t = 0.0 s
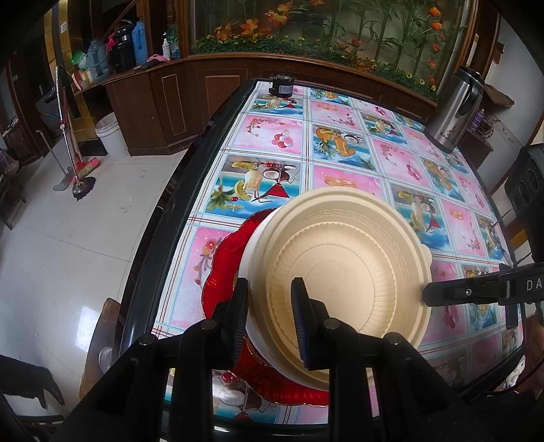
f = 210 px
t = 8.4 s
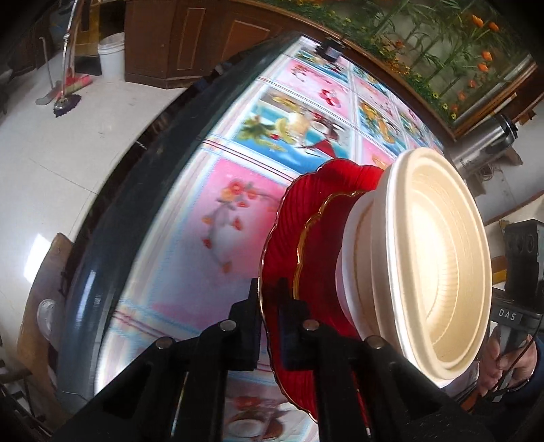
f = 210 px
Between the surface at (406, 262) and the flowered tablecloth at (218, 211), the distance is 5 inches.
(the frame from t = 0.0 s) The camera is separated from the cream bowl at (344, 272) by 7 inches.
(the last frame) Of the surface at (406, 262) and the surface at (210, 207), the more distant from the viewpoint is the surface at (210, 207).
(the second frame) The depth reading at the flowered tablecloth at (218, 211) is 6 inches.
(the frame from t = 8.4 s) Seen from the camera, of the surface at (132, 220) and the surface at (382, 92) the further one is the surface at (382, 92).
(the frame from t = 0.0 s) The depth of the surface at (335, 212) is 6 inches.
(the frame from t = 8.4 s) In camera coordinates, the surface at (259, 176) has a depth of 7 inches.
